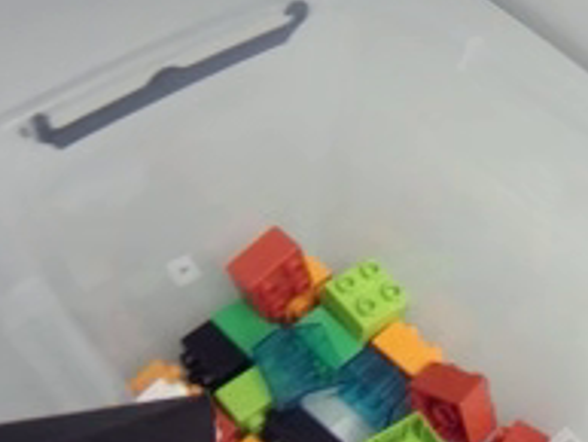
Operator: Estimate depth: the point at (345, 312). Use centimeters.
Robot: The depth of the point at (345, 312) is 32.6 cm.
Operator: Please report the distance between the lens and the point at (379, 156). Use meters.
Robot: Along the camera's viewing axis, the point at (379, 156) is 0.312 m out.
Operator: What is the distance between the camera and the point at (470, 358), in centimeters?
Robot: The camera sees the point at (470, 358) at a depth of 32.1 cm.
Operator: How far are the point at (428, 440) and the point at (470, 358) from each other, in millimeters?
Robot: The real-world distance between the point at (428, 440) and the point at (470, 358) is approximately 47 mm.
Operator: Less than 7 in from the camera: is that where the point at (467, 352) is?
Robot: no
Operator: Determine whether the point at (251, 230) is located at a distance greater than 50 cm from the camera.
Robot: no
